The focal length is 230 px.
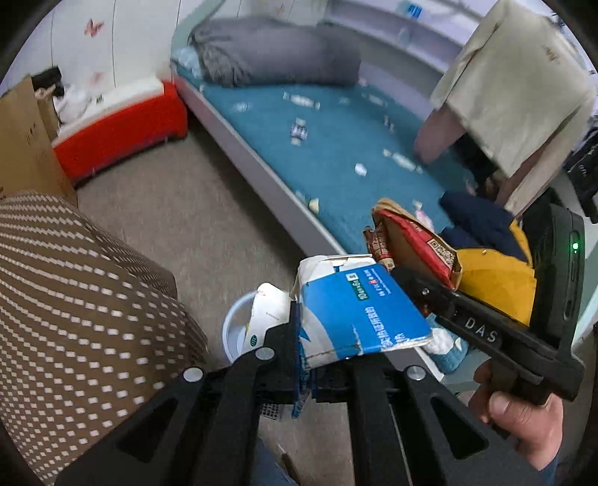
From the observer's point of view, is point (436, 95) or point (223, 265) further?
point (223, 265)

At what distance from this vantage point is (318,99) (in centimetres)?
90.9

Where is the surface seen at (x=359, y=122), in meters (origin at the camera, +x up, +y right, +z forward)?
(0.547, 0.251, 0.863)

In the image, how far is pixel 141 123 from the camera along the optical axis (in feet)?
2.816

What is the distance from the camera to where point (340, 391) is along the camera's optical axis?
0.066 metres

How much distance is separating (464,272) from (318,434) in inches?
28.28

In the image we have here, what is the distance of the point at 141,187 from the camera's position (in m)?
0.939

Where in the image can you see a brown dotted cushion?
[74,298]

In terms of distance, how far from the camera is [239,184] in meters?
1.081

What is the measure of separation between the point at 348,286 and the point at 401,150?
0.924 m

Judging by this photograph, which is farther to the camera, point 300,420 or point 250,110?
point 250,110

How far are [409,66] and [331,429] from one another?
195.0 cm

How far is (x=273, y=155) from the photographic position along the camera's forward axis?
2.024 feet

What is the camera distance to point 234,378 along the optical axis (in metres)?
0.063

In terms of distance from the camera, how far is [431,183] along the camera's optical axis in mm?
755

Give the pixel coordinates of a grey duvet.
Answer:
[276,51]

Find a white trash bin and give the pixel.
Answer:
(240, 329)

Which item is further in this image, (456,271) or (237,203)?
(237,203)

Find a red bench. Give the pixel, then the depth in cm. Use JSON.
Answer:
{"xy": [124, 131], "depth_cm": 80.8}

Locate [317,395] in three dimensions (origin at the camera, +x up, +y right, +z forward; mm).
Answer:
(-51, 6, 68)

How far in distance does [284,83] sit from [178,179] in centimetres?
71.5
